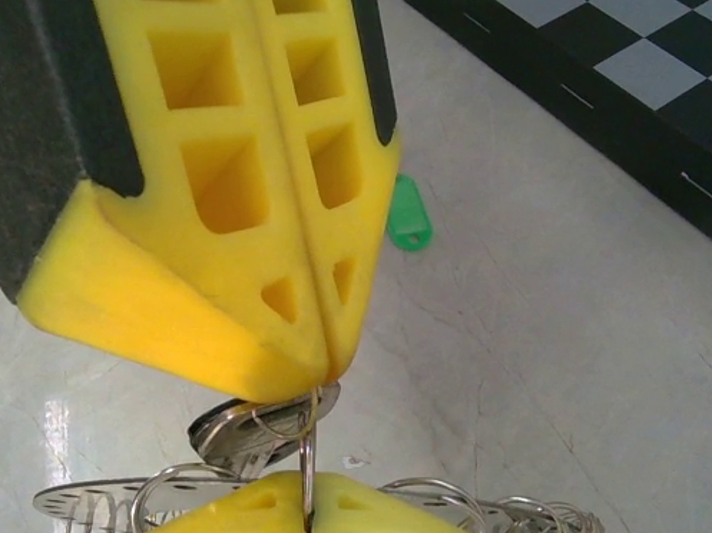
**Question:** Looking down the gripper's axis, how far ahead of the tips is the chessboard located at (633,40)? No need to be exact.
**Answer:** Still 26 centimeters.

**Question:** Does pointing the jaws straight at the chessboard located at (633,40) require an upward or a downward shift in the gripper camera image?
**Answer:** It has to go up to point at the chessboard located at (633,40).

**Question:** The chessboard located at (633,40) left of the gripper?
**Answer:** Nope.

